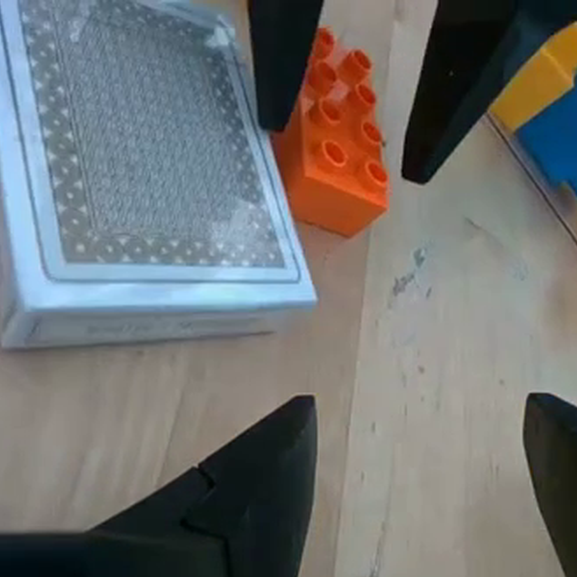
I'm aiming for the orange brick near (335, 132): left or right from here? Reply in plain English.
Looks like left.
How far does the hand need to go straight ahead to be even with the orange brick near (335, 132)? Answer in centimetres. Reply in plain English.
Around 8.5 centimeters to go.
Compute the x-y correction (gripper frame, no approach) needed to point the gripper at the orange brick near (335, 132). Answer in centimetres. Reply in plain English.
Shift 1.9 centimeters to the left and 4.8 centimeters up.
